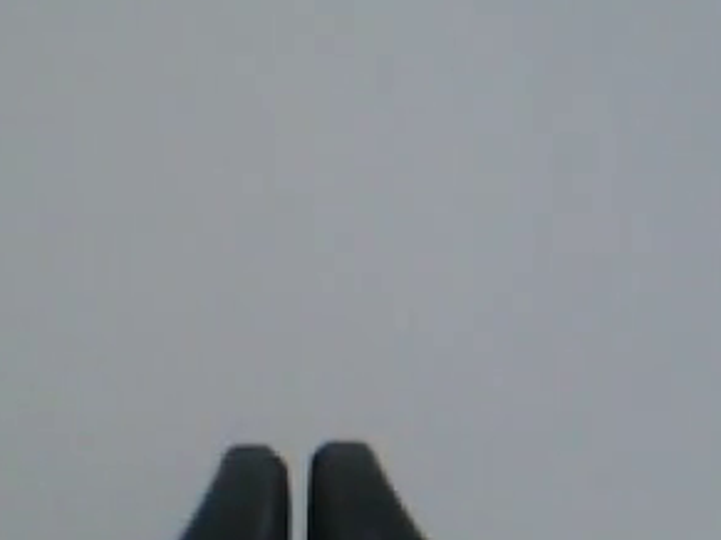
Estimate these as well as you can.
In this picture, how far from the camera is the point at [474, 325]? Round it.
0.33 meters
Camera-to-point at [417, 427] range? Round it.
0.32 meters
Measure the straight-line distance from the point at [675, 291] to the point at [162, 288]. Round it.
0.14 meters
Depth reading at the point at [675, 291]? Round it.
0.34 meters
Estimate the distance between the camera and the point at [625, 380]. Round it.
0.33 meters
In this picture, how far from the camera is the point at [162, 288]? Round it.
0.32 meters
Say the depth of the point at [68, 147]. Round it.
0.32 meters
